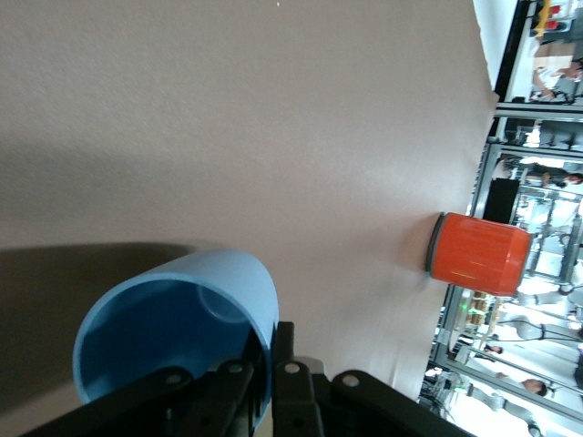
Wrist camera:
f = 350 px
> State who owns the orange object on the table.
I can't tell from the photo who owns it.
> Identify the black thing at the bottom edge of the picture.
The robot's gripper
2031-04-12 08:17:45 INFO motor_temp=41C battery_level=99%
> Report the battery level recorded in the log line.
99%
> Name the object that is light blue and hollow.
A plastic cup
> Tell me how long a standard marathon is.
A standard marathon is about 42.2 kilometres long.
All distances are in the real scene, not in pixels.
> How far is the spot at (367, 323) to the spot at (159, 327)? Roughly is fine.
18 inches
